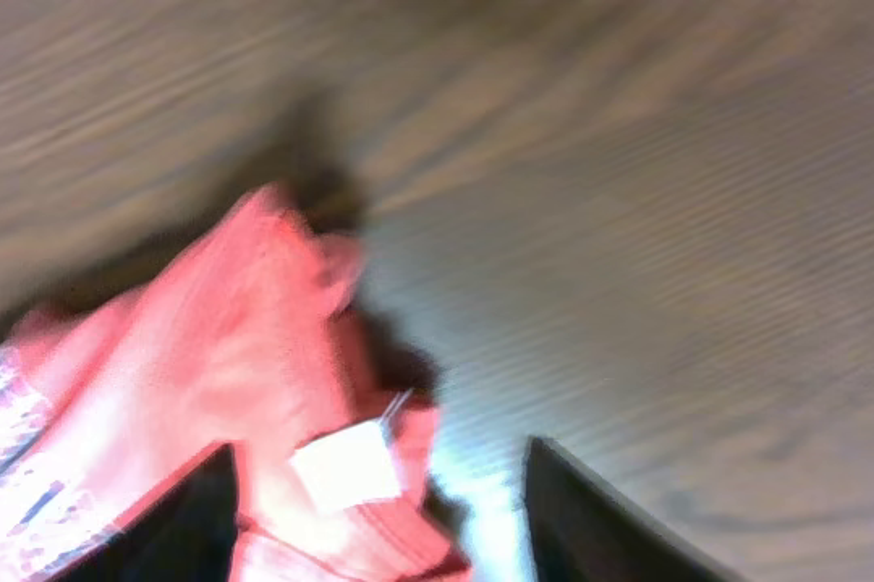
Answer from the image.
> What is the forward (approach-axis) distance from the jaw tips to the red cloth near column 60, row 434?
0.099m
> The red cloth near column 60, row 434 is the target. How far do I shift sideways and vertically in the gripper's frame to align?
Left 0.132m, then down 0.074m
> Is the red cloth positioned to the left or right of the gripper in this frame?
Left
